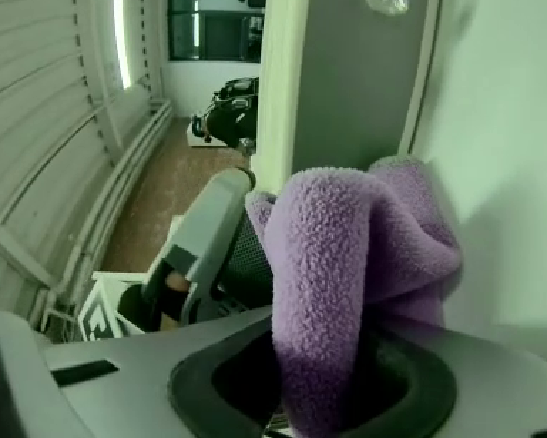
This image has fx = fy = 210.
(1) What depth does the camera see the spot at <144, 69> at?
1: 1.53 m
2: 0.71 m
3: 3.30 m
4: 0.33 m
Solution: 3: 3.30 m
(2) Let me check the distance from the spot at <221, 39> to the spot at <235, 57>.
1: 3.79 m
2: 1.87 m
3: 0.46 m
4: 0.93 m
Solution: 3: 0.46 m
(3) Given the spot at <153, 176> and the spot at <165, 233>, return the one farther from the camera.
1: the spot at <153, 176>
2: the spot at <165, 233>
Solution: 1: the spot at <153, 176>
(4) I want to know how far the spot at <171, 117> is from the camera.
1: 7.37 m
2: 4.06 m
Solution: 2: 4.06 m
